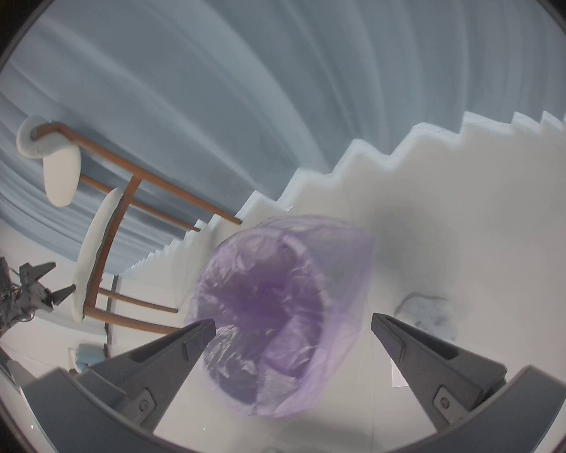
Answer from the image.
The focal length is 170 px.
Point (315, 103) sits 0.321m from the camera.
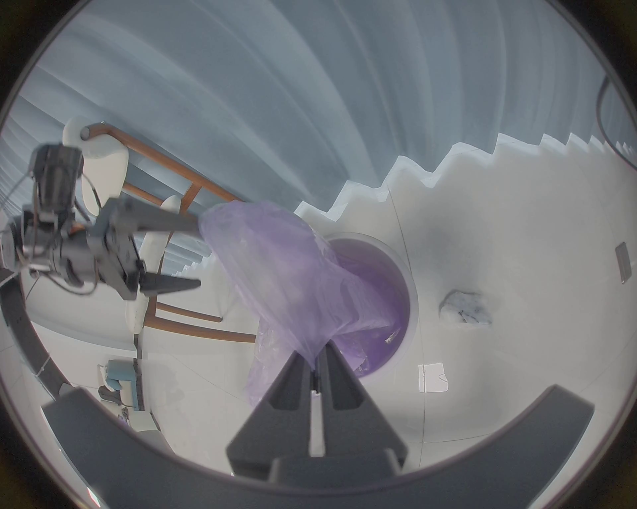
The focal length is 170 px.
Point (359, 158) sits 0.434m from the camera.
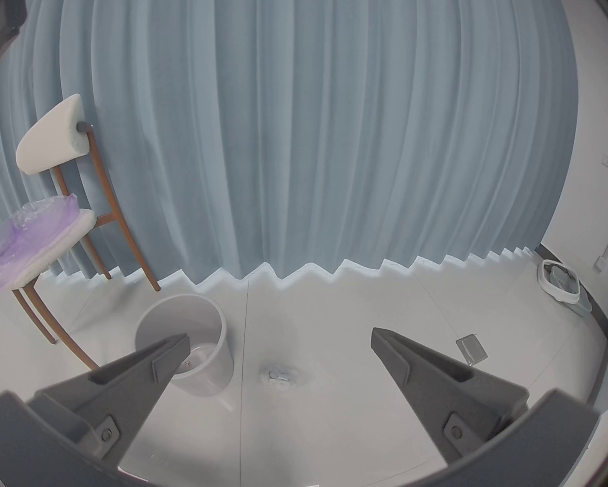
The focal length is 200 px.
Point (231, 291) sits 0.753m from the camera.
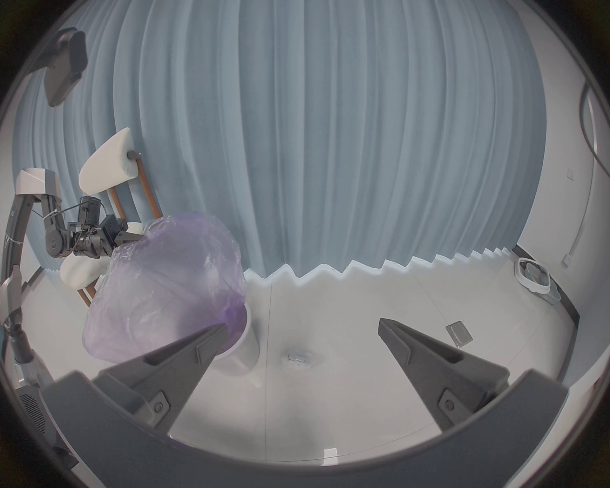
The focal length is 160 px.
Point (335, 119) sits 0.471m from the camera.
